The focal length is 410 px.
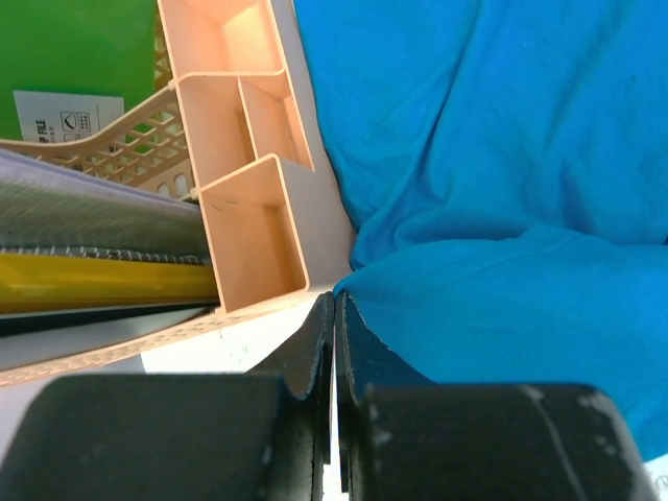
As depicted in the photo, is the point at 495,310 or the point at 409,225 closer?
the point at 495,310

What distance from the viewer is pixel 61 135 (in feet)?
1.045

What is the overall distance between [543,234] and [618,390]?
95mm

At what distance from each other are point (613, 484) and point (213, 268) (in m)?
0.264

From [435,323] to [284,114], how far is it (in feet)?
0.639

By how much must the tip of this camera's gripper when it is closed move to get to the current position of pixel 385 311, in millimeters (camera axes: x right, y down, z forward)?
(26, 13, 67)

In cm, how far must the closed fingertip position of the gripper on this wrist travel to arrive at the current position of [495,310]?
12.5

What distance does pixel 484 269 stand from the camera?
0.753 ft

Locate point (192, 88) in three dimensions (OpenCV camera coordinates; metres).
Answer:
(-0.102, -0.114, 0.282)

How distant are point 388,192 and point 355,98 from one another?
81 millimetres

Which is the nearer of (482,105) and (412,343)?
(412,343)

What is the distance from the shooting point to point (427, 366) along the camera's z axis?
0.239 metres

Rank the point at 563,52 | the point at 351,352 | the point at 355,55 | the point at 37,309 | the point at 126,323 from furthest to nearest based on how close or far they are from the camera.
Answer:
1. the point at 355,55
2. the point at 563,52
3. the point at 126,323
4. the point at 37,309
5. the point at 351,352

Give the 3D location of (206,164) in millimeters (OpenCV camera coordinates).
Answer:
(-90, -59, 275)

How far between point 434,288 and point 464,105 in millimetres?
131

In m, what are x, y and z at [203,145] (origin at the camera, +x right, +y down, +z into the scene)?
(-0.094, -0.073, 0.278)

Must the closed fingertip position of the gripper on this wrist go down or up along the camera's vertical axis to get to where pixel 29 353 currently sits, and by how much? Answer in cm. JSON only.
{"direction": "down", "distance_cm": 2.9}

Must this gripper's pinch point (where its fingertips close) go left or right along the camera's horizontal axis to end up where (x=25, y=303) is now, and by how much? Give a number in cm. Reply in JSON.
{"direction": "left", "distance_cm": 13.4}

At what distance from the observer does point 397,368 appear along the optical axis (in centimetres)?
8.1

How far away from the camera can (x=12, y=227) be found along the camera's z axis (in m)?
0.210

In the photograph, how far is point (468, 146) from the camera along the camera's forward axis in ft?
0.889

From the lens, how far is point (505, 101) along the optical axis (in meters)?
0.265

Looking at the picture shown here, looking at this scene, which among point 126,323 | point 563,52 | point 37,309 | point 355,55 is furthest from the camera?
point 355,55

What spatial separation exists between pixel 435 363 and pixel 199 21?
1.018 ft

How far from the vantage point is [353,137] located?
305 millimetres

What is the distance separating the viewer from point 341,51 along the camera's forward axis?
1.045ft
